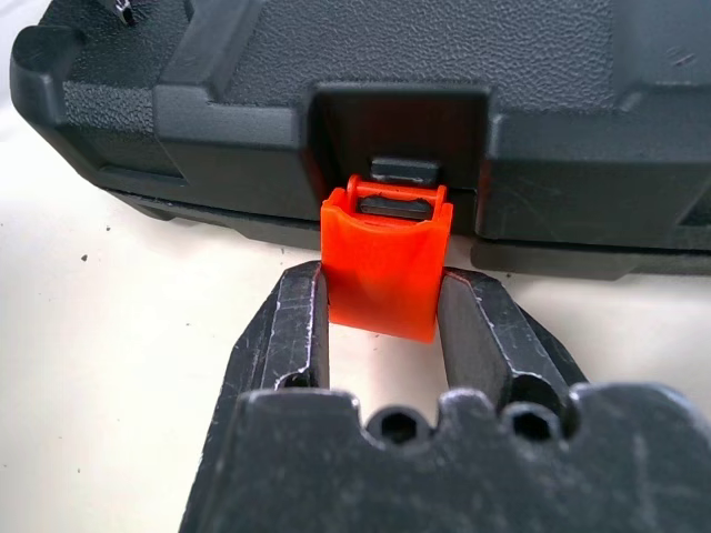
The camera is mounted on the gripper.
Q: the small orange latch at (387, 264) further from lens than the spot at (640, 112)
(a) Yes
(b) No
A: a
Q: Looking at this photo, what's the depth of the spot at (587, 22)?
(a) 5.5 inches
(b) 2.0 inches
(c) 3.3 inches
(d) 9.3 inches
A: c
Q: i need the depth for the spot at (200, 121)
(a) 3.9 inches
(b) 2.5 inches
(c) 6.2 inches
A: a
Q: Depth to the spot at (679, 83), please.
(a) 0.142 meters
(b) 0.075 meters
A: b
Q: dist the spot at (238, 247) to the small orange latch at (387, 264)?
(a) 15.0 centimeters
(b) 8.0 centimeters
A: b
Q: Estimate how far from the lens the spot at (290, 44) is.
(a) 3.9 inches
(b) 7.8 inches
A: a
